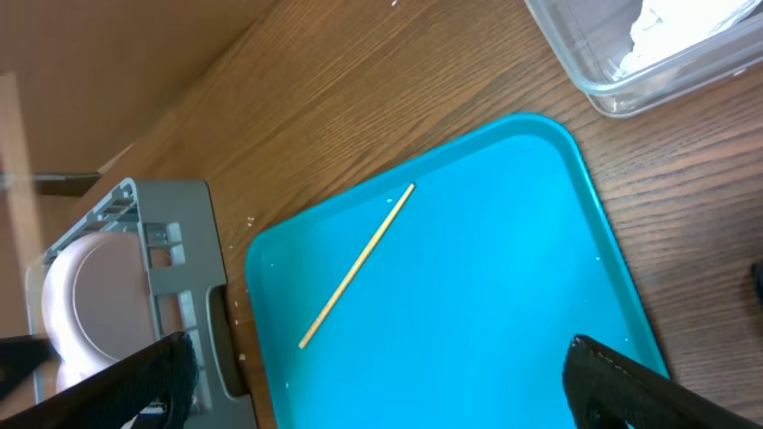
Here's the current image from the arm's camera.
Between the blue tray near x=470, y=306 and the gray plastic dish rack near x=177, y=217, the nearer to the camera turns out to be the blue tray.
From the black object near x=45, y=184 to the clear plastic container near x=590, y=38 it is 106.7 cm.
